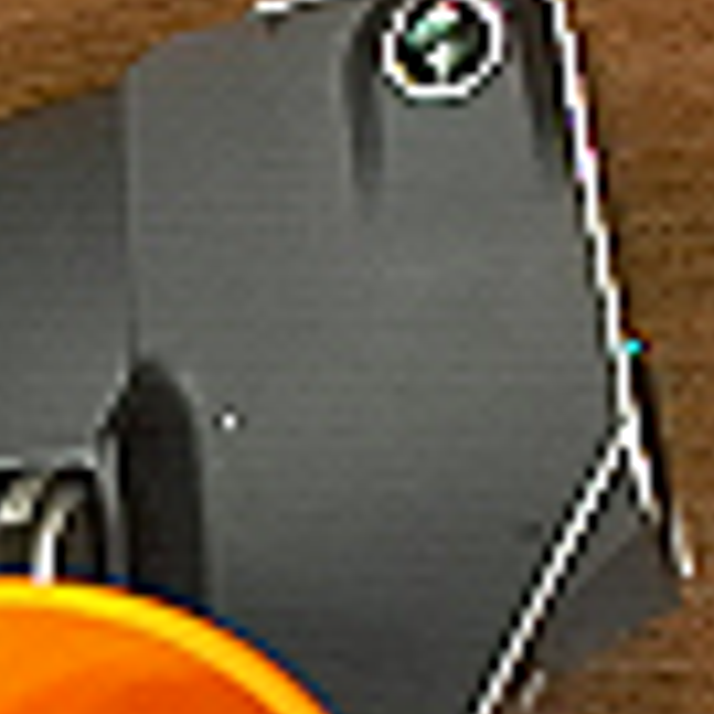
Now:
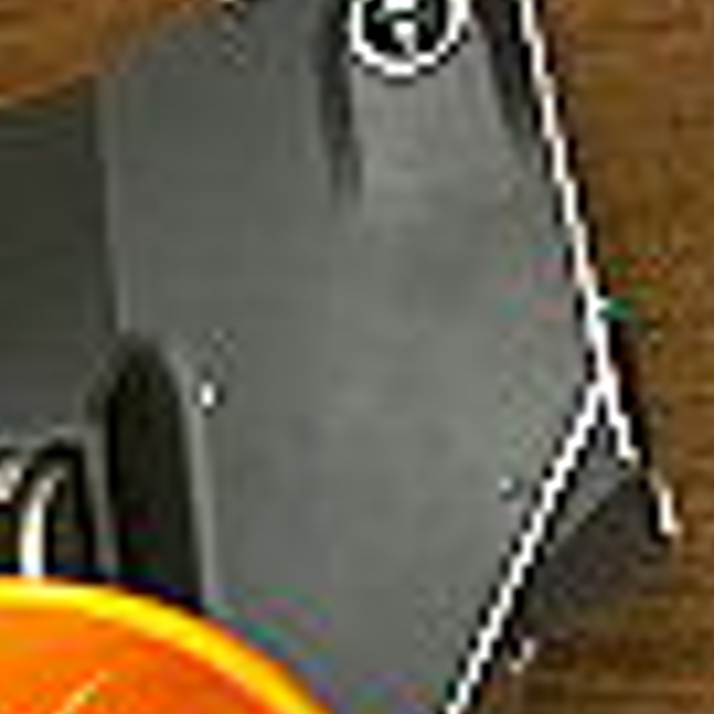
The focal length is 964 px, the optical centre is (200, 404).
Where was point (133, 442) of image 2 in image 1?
[146, 465]
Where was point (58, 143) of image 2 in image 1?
[82, 152]
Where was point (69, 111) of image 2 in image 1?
[95, 117]
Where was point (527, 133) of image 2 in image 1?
[559, 169]
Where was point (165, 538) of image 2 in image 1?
[176, 563]
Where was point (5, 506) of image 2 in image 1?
[17, 528]
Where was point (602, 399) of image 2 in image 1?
[624, 446]
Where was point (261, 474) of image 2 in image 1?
[276, 502]
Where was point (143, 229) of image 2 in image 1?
[166, 246]
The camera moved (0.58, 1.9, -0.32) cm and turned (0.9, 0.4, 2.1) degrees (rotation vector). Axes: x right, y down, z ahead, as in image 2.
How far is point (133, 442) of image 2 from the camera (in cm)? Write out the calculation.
Same point in image 1: (146, 465)
Lens distortion: small
Without the rotation = (146, 465) rotated by (-0.9, -0.4, -2.1) degrees = (142, 482)
Shift in y = 482 − 442 = 40 px
Pixels from centre = 482 − 404 = 78 px
Depth = (focal length × move down − pixels from centre × move ahead) ÷ shift = (964 × 1.9 − 78 × (-0.32)) ÷ 40 = (1831.6 − (-24.96)) ÷ 40 = 1856.56 ÷ 40 = 46.4 cm
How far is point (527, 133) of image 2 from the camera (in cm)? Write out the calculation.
Same point in image 1: (559, 169)
Lens distortion: small
Without the rotation = (559, 169) rotated by (-0.9, -0.4, -2.1) degrees = (542, 173)
Shift in y = 173 − 133 = 40 px
Pixels from centre = 173 − 404 = -231 px
Depth = (focal length × move down − pixels from centre × move ahead) ÷ shift = (964 × 1.9 − (-231) × (-0.32)) ÷ 40 = (1831.6 − 73.92) ÷ 40 = 1757.68 ÷ 40 = 43.9 cm
